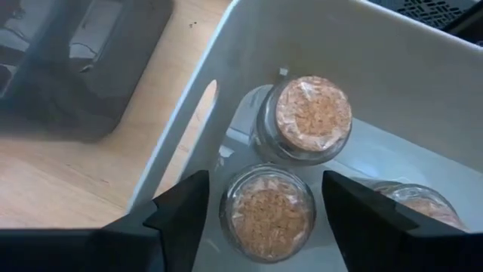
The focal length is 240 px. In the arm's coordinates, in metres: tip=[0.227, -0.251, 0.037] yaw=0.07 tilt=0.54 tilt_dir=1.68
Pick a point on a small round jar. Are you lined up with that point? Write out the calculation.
Small round jar: pixel (415, 196)
Spot straight below the gripper: (265, 177)
Error right in the picture ≈ 0.064 m
Error up in the picture ≈ -0.007 m
Picture right, in the arm's axes = (cos(yaw), sin(yaw)) = (cos(0.07), sin(0.07)) = (0.998, 0.070)
Picture up, in the arm's axes = (-sin(yaw), cos(yaw)) = (-0.070, 0.998)
Move = error right * picture right + error up * picture up = 0.064 * (0.998, 0.070) + (-0.007) * (-0.070, 0.998) = (0.064, -0.003) m
New position = tip + move = (0.227, -0.251) + (0.064, -0.003) = (0.291, -0.254) m
Distance to move = sqrt(0.064^2 + (-0.003)^2) = 0.064 m
Lined up (within 0.02 m)? 0.064 >= 0.02, so no
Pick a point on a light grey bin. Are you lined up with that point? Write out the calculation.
Light grey bin: pixel (406, 70)
Spot straight below the gripper: (265, 177)
Error right in the picture ≈ 0.057 m
Error up in the picture ≈ 0.043 m
Picture right, in the arm's axes = (cos(yaw), sin(yaw)) = (cos(0.07), sin(0.07)) = (0.998, 0.070)
Picture up, in the arm's axes = (-sin(yaw), cos(yaw)) = (-0.070, 0.998)
Move = error right * picture right + error up * picture up = 0.057 * (0.998, 0.070) + 0.043 * (-0.070, 0.998) = (0.054, 0.047) m
New position = tip + move = (0.227, -0.251) + (0.054, 0.047) = (0.281, -0.204) m
Distance to move = sqrt(0.054^2 + 0.047^2) = 0.072 m
Lined up (within 0.02 m)? 0.072 >= 0.02, so no
